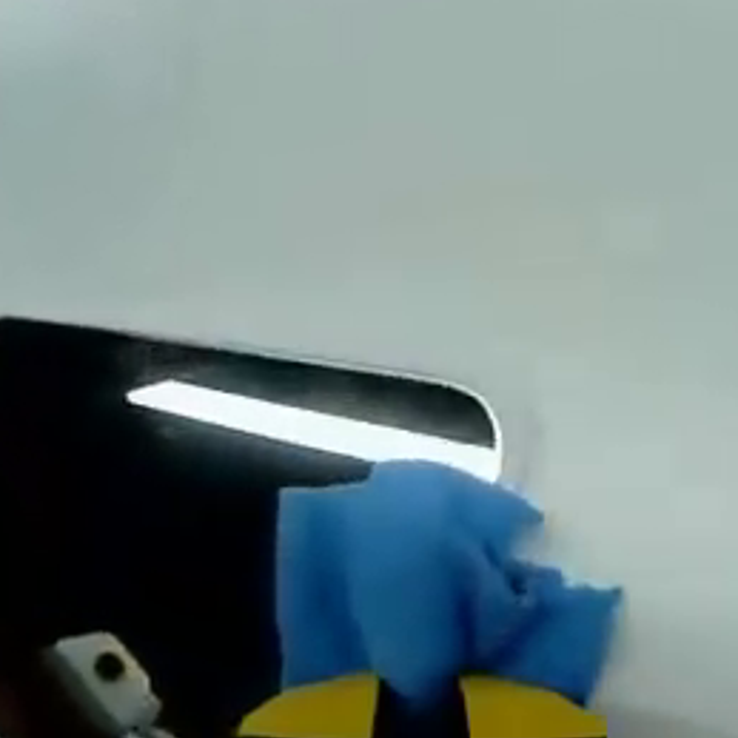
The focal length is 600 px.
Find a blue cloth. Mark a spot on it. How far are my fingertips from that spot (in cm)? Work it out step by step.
Where the fingertips would meet: pixel (443, 653), depth ~ 12.8 cm
Blue cloth: pixel (403, 582), depth ~ 10.9 cm
Ahead = object depth - fingertip depth = 10.9 - 12.8 = -1.9 cm
Right of the fingertips ~ -1.0 cm
Down from the fingertips ~ -2.3 cm
Distance = sqrt(ahead**2 + right**2 + down**2) = sqrt((-1.9)**2 + (-1.0)**2 + (-2.3)**2) = 3.1 cm
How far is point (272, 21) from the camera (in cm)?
23.2
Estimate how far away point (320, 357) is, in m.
0.170
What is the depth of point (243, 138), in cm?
21.0
